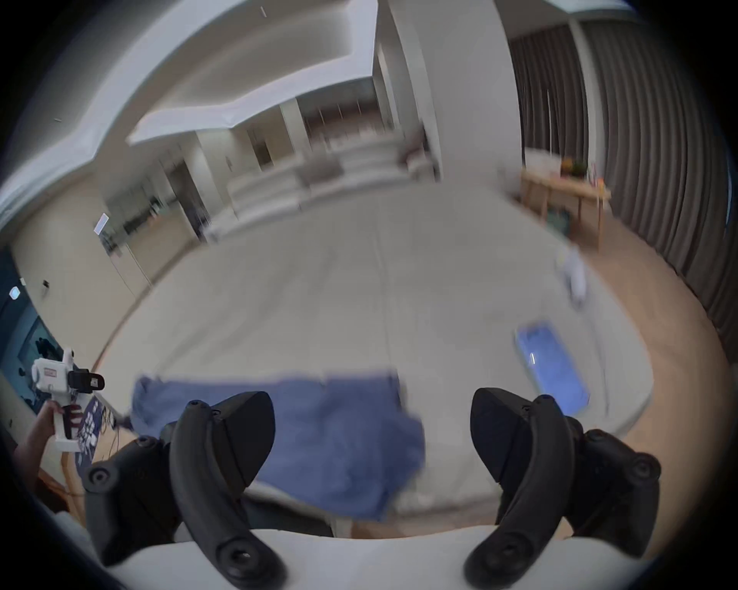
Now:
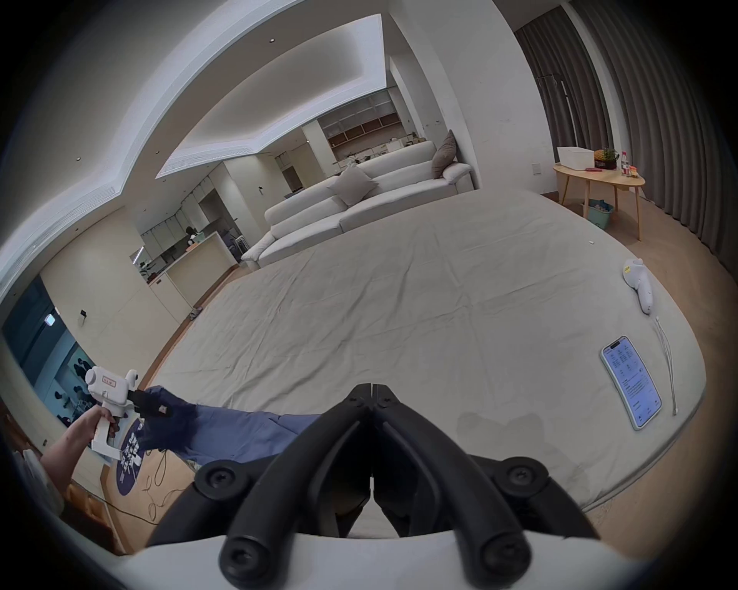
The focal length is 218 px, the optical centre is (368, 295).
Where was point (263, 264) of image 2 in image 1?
[221, 239]
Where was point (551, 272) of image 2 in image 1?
[480, 258]
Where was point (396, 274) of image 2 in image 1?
[331, 250]
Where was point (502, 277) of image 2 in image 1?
[428, 259]
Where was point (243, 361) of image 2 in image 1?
[185, 328]
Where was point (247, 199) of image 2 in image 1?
[215, 173]
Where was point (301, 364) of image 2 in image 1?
[231, 329]
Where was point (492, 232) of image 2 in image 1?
[432, 219]
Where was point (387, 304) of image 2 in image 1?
[316, 277]
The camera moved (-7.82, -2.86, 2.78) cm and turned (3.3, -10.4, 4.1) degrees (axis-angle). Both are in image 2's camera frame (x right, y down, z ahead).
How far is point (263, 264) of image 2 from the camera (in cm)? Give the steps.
Match in image 1: (221, 239)
Lens distortion: too large to triangulate
Depth by eye ≈ 241.4 cm
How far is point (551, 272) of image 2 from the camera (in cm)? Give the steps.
Match in image 1: (480, 258)
Lens distortion: too large to triangulate
Depth by eye ≈ 36.7 cm
